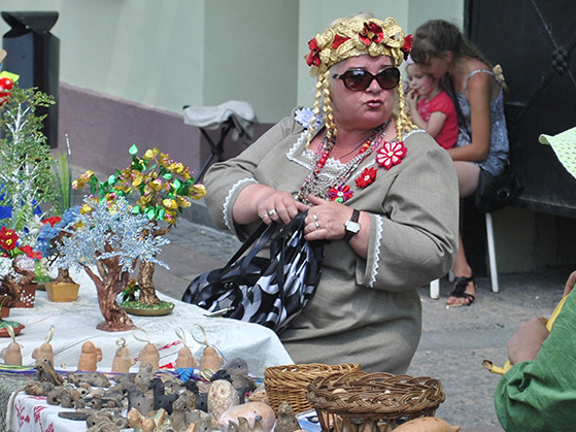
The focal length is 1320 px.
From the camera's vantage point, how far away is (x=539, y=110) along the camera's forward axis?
7.25m

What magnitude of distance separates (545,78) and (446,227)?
148 inches

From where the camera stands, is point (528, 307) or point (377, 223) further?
point (528, 307)

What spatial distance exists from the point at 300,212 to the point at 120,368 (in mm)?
682

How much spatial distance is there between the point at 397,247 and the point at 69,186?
4.24 ft

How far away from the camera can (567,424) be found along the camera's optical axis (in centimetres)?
244

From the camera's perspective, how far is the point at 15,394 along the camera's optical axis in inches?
121

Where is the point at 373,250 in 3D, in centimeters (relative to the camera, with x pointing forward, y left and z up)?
(356, -23, -9)

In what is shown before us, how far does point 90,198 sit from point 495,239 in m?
4.39

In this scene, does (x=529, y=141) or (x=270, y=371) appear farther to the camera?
(x=529, y=141)

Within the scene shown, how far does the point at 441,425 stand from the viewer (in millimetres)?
2691

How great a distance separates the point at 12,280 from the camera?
12.3ft

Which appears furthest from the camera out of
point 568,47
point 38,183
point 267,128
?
point 267,128

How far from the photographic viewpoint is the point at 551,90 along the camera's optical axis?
7.17 meters

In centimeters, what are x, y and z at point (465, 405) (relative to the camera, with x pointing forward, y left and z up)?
(544, -73, -78)

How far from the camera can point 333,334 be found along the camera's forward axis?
3.74m

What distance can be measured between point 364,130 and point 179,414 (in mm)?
1264

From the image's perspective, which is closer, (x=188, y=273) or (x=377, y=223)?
(x=377, y=223)

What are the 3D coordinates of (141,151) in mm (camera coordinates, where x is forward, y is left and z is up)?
(10076, 1121, 497)

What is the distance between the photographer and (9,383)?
316cm

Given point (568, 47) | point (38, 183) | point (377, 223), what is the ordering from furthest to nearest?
1. point (568, 47)
2. point (38, 183)
3. point (377, 223)

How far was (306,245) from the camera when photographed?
3.65m

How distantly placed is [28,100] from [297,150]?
1.15m
